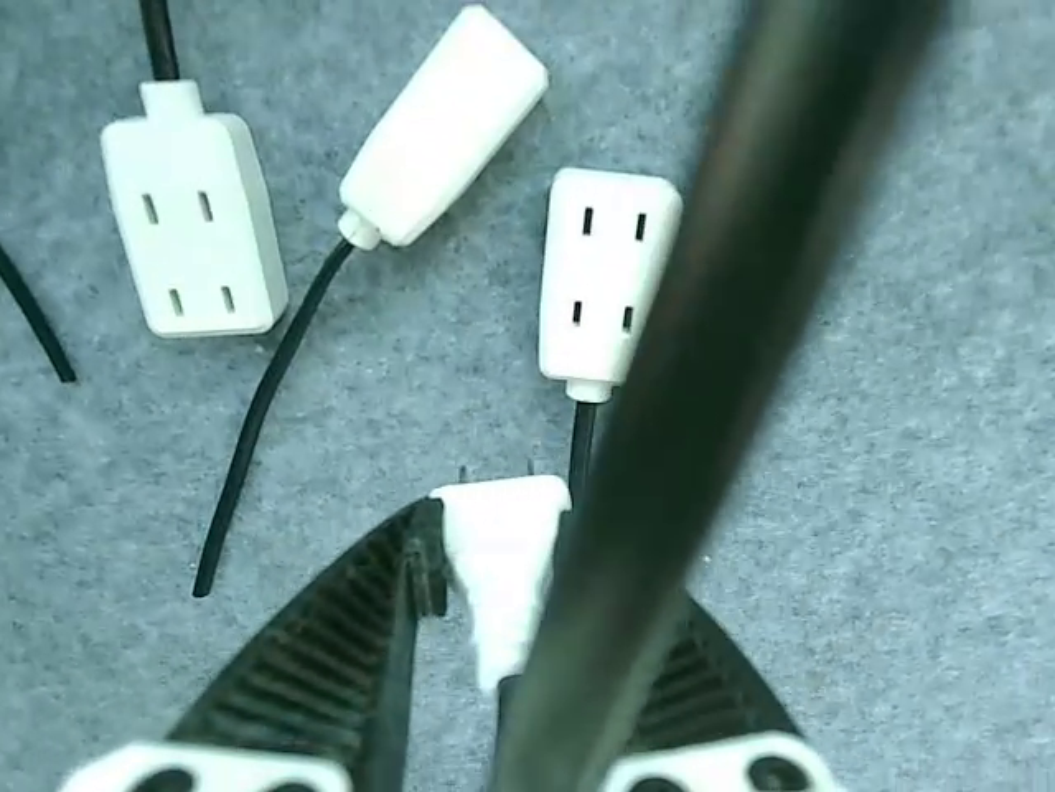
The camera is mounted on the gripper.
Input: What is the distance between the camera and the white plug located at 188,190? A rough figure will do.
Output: 16 centimetres
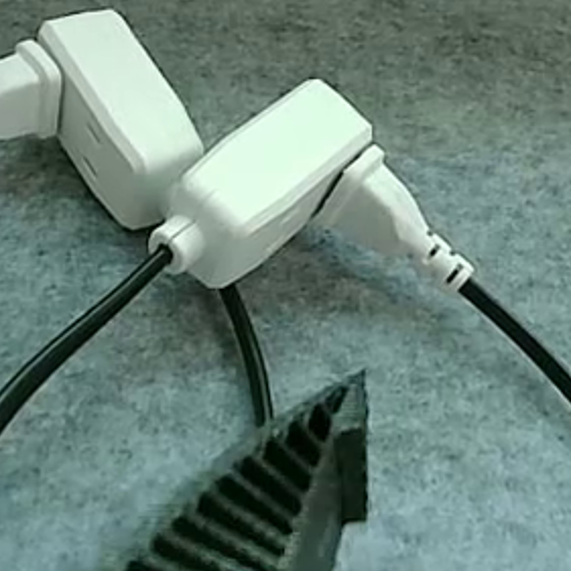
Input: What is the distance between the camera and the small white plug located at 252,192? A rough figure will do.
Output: 19 centimetres
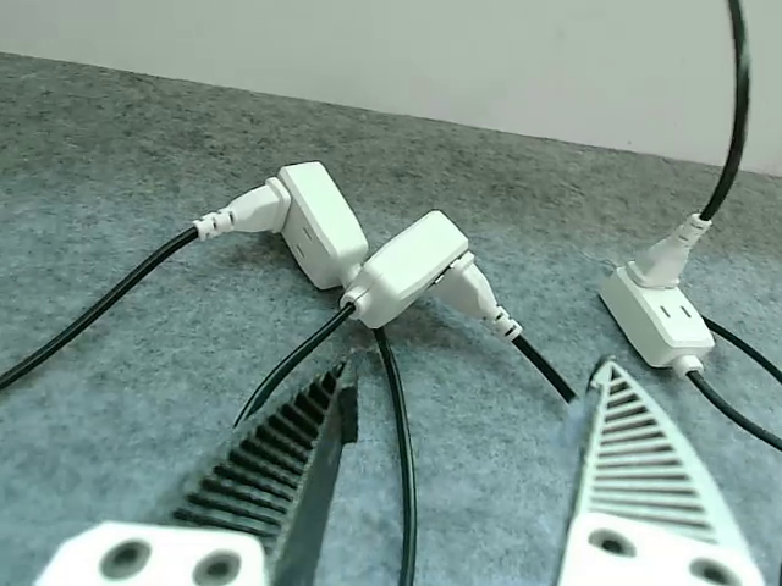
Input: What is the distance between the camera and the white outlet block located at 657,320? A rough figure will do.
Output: 24 centimetres
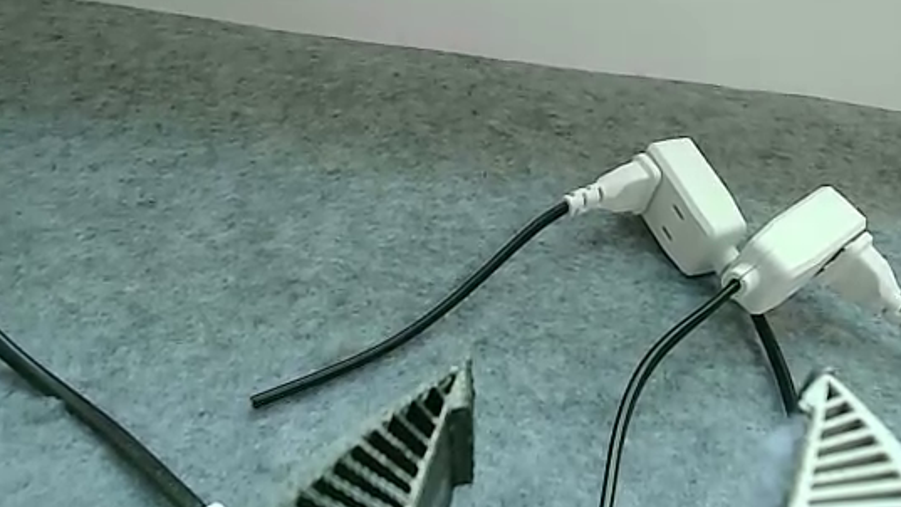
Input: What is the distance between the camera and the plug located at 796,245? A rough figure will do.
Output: 25 centimetres
